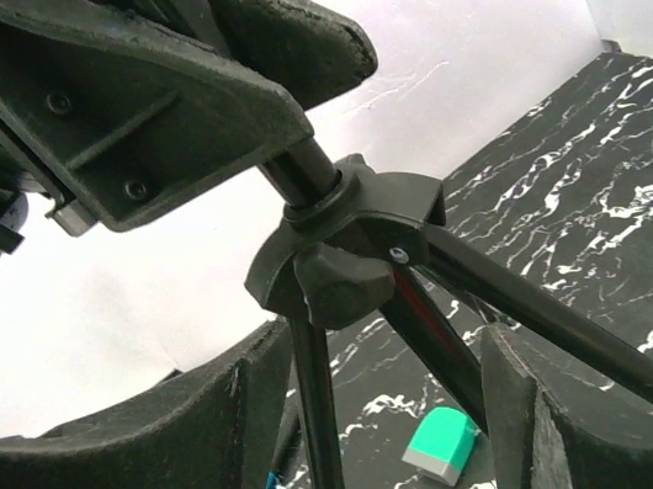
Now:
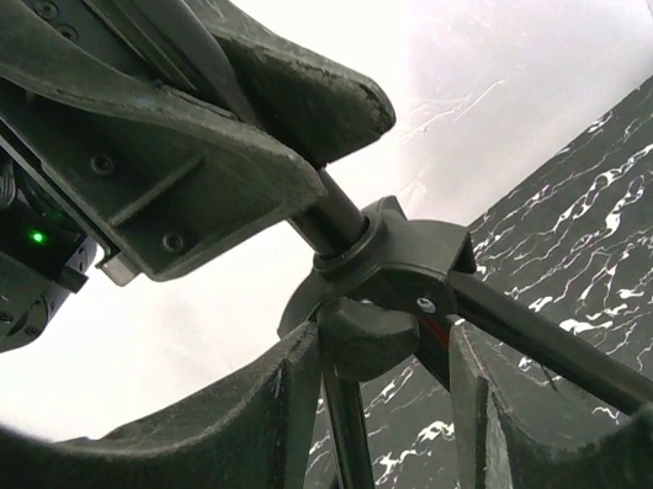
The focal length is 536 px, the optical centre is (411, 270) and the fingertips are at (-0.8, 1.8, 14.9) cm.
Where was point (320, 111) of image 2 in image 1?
[300, 54]
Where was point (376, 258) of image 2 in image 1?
[351, 208]
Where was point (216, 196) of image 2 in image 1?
[188, 138]
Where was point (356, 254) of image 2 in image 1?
[330, 204]
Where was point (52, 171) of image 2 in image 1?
[1, 107]
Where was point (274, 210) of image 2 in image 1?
[255, 149]
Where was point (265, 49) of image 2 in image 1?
out of view
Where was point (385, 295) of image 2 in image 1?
[359, 244]
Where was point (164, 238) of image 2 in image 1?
[126, 185]
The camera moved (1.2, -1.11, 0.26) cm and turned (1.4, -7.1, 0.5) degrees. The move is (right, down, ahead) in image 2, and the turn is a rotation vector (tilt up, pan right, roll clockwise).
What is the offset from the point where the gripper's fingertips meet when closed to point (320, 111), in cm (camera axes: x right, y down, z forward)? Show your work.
Same point in image 1: (300, 54)
Lens distortion: small
With the camera's turn undone = (300, 54) rotated by (-1.4, 7.1, -0.5) degrees = (367, 73)
Shift in x = 367 - 320 = 47 px
Pixels from centre = 367 - 411 = -44 px
Depth = (focal length * move right - pixels from centre * move ahead) / shift = (536 * 1.2 - (-44) * 0.26) / 47 = (643.2 - (-11.44)) / 47 = 654.64 / 47 = 13.9 cm
Right of the camera = (x - centre x) * depth / focal length = (320 - 411) * 13.9 / 536 = -2.4 cm
Down from the camera = (y - centre y) * depth / focal length = (111 - 270) * 13.9 / 536 = -4.1 cm
From the fingertips = (right, down, depth) - fingertips = (-2.4, -4.1, 13.9) - (-0.8, 1.8, 14.9) = (-1.6, -5.9, -1.0) cm
Between the fingers? no
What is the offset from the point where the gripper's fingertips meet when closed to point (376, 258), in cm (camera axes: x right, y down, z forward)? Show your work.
Same point in image 1: (351, 208)
Lens distortion: small
With the camera's turn undone = (351, 208) rotated by (-1.4, 7.1, -0.5) degrees = (417, 222)
Shift in x = 417 - 376 = 41 px
Pixels from centre = 417 - 411 = 6 px
Depth = (focal length * move right - pixels from centre * move ahead) / shift = (536 * 1.2 - 6 * 0.26) / 41 = (643.2 - 1.56) / 41 = 641.64 / 41 = 15.6 cm
Right of the camera = (x - centre x) * depth / focal length = (376 - 411) * 15.6 / 536 = -1.0 cm
Down from the camera = (y - centre y) * depth / focal length = (258 - 270) * 15.6 / 536 = -0.3 cm
From the fingertips = (right, down, depth) - fingertips = (-1.0, -0.3, 15.6) - (-0.8, 1.8, 14.9) = (-0.2, -2.1, 0.7) cm
Between the fingers? no
